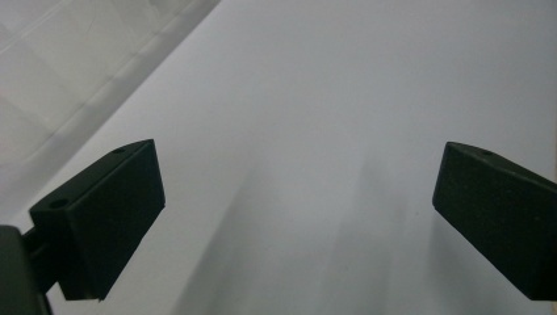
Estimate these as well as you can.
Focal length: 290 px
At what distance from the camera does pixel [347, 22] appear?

~0.194 m.

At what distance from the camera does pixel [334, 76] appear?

~0.169 m.

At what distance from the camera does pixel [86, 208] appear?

~0.061 m.

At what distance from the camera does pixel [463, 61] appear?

~0.166 m.

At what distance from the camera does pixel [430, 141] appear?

~0.139 m.

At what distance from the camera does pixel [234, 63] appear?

~0.183 m.

